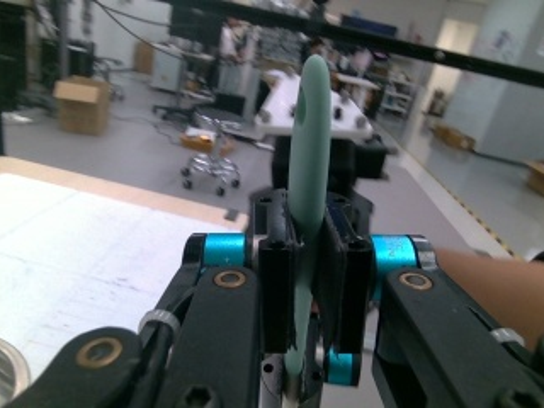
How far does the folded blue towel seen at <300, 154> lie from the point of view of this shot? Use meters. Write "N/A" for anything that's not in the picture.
N/A
Distance between the point at <29, 172> and the point at <334, 24> please
Use meters.
Around 0.81 m.
If I drew a straight line from the point at <94, 198> to the point at <437, 104>, how long would it be? Use meters.
~5.96 m
